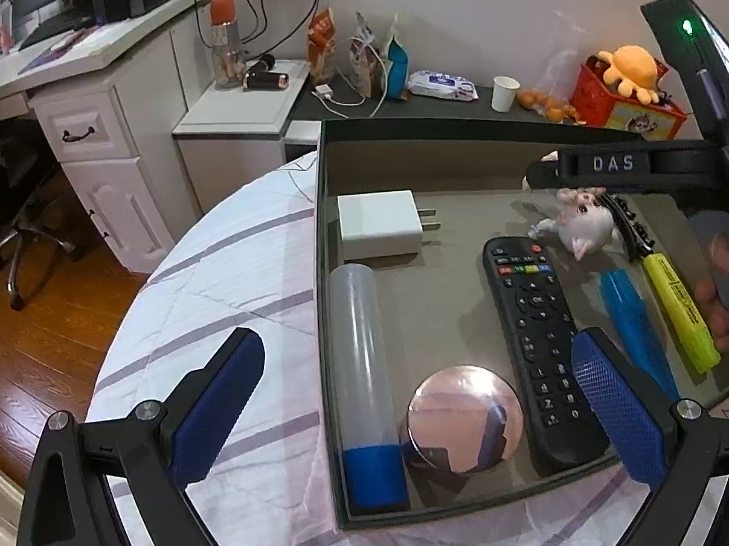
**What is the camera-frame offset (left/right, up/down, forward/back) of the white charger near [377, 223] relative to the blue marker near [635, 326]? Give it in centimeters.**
Left 16.2 cm, up 6.5 cm, forward 2.3 cm

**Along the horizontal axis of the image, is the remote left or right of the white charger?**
Right

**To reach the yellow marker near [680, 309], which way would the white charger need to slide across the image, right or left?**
Right

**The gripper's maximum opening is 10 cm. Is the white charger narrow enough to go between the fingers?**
Yes

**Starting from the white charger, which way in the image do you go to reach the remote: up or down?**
Down

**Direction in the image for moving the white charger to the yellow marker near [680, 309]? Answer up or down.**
Down

